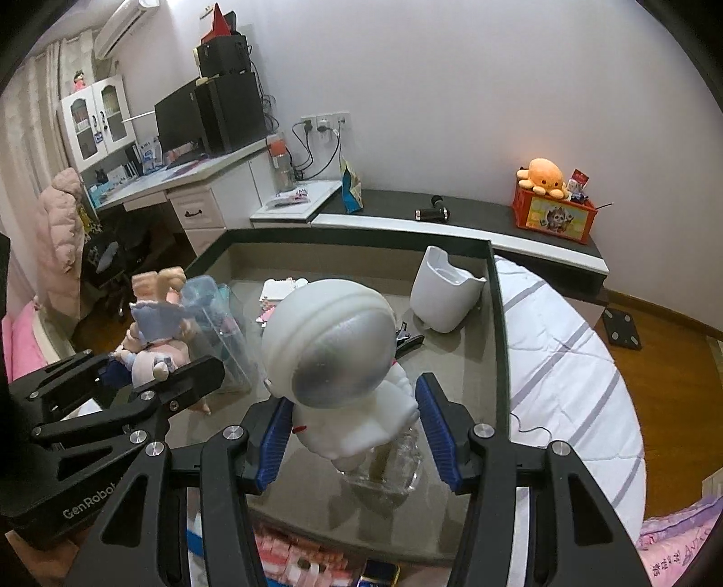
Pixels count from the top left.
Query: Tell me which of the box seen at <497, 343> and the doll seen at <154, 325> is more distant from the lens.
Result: box
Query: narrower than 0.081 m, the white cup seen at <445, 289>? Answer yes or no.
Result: Yes
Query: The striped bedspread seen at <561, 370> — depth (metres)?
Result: 0.178
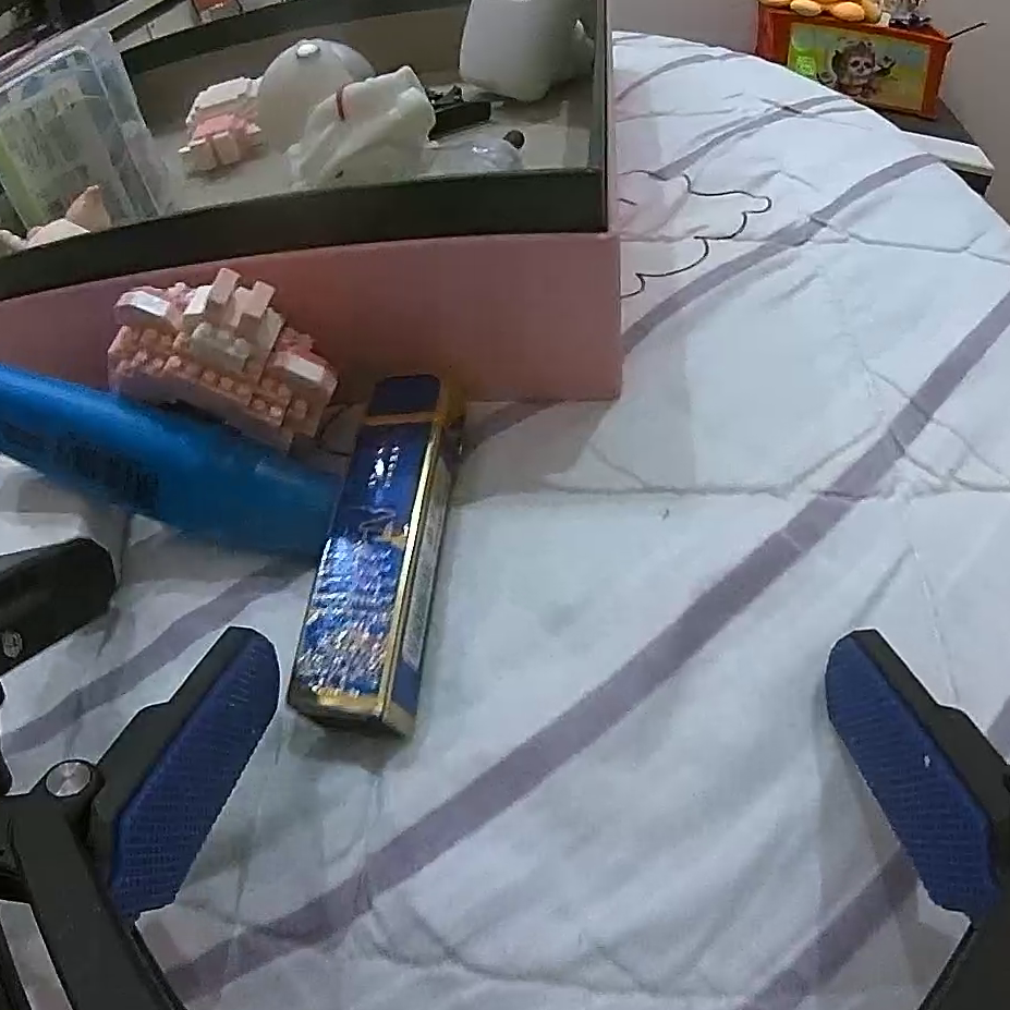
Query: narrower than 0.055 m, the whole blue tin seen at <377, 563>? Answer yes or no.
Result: Yes
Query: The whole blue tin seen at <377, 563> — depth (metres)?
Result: 0.122
